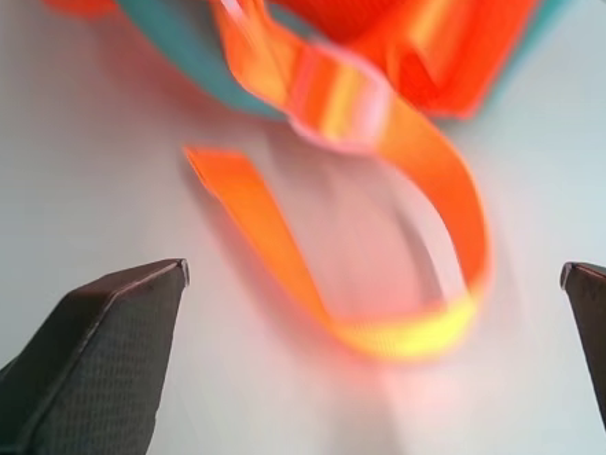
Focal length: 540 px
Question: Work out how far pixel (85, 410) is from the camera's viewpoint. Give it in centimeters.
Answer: Looks like 6.6 cm.

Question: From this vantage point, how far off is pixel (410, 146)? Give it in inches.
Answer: I'd say 6.2 in.

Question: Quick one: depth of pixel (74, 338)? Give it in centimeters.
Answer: About 6.7 cm.

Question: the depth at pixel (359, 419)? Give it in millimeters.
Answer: About 152 mm.

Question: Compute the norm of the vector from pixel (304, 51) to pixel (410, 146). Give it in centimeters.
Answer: They're about 4.0 cm apart.

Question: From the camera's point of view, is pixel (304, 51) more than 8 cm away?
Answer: yep

